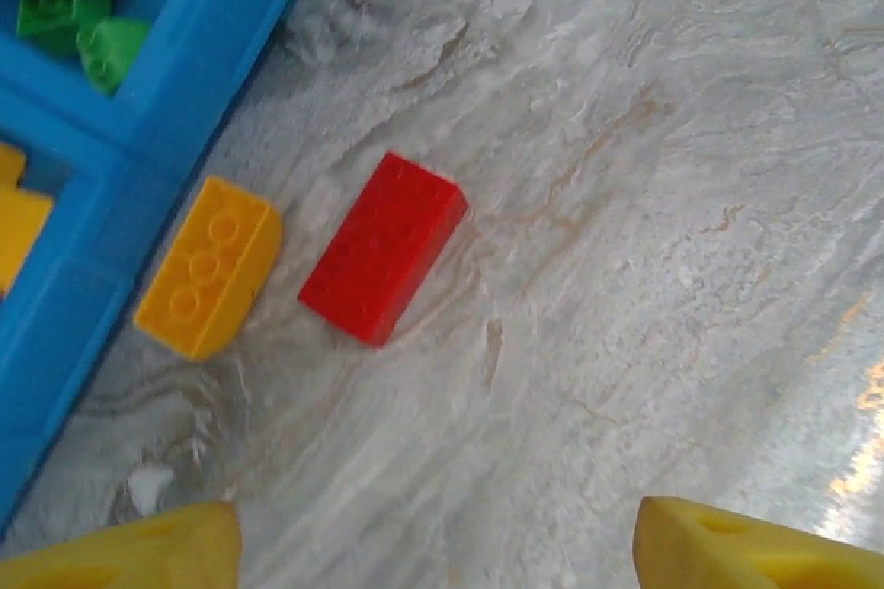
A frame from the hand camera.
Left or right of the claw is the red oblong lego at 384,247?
left
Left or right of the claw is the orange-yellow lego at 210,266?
left
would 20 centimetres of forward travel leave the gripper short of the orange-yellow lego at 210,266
no
